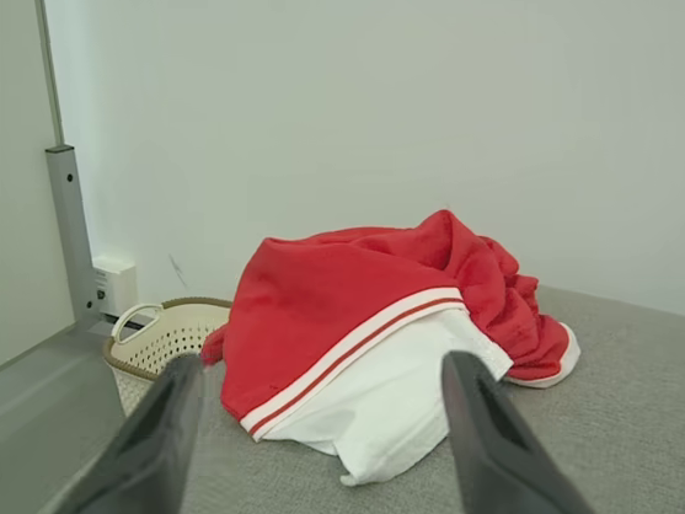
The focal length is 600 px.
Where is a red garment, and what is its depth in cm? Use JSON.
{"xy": [341, 287], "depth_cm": 37.8}
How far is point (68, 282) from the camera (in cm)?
97.6
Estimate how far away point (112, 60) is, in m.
0.90
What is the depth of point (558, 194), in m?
0.67
